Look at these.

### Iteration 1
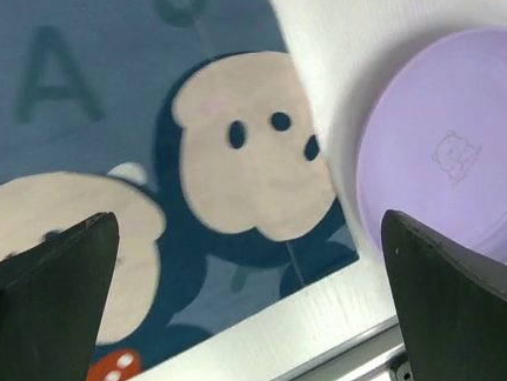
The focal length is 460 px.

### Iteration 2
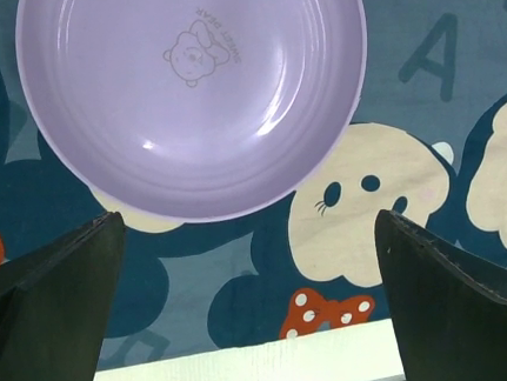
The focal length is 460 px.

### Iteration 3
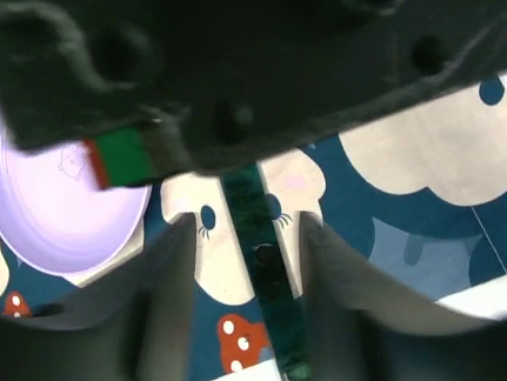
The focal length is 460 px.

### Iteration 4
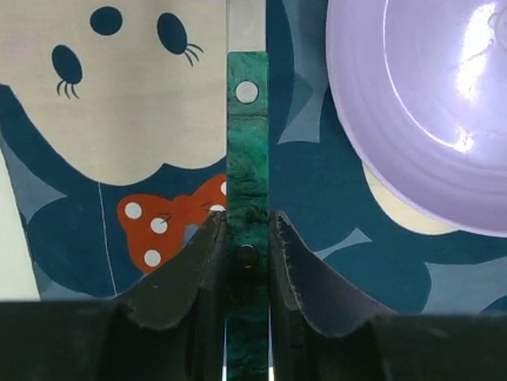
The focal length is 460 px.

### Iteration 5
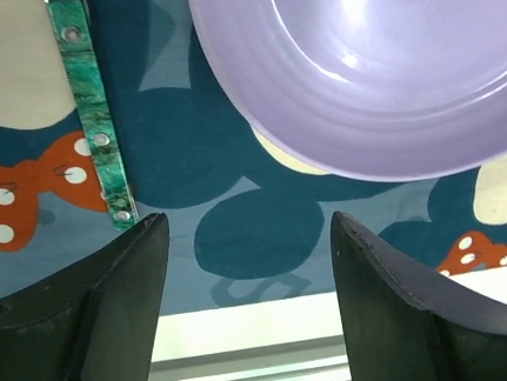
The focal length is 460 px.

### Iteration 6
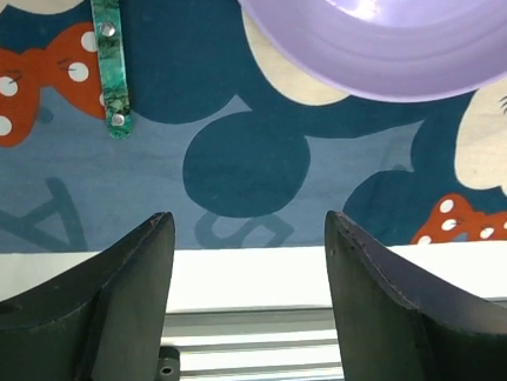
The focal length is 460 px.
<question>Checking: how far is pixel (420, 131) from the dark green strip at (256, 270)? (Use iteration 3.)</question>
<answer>Approx. 20cm.</answer>
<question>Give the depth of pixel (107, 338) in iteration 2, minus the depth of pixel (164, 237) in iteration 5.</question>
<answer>18cm.</answer>
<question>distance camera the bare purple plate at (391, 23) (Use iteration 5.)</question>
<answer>Approx. 18cm.</answer>
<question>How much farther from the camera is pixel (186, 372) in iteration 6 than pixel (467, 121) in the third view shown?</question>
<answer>9cm.</answer>
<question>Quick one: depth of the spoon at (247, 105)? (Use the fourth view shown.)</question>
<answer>Approx. 13cm.</answer>
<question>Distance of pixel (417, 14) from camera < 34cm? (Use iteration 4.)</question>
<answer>Yes.</answer>
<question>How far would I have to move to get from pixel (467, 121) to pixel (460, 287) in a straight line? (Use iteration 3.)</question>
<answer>Approx. 10cm.</answer>
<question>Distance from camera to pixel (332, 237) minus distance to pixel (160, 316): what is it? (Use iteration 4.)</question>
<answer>Approx. 19cm.</answer>
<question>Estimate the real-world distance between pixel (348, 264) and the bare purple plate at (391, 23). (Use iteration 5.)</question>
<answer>Approx. 11cm.</answer>
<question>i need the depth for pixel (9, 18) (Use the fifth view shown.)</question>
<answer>Approx. 15cm.</answer>
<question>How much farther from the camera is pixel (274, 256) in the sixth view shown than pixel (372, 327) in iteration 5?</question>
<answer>21cm.</answer>
